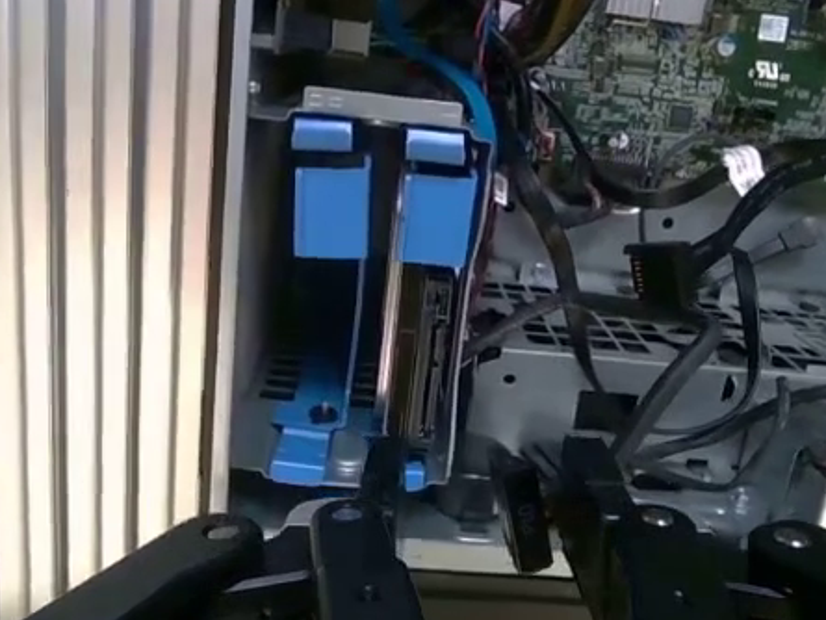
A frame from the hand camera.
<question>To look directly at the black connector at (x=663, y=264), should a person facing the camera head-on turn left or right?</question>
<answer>Left.</answer>
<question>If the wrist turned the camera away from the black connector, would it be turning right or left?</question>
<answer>Left.</answer>
